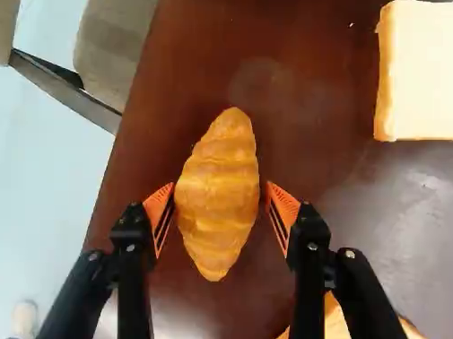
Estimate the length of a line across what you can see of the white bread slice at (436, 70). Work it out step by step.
Real size ~ 10.7 cm
Edge pixels: (436, 138), (438, 2)
Size in the image = sqrt((438 - 436)**2 + (138 - 2)**2) = 136 px
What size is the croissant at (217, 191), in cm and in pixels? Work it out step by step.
Real size ~ 13.4 cm
Edge pixels: (217, 117), (217, 280)
Size in the image = 280 - 117 = 163 px
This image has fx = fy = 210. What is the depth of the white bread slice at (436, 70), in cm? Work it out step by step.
Distance from the camera = focal length * real size / size in the image = 210 * 10.7 / 136 = 16.5 cm
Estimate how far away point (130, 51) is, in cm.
43.6
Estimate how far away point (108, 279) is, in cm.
11.2
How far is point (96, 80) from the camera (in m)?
0.47
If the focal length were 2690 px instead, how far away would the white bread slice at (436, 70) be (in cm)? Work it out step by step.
Distance from the camera = focal length * real size / size in the image = 2690 * 10.7 / 136 = 211.6 cm
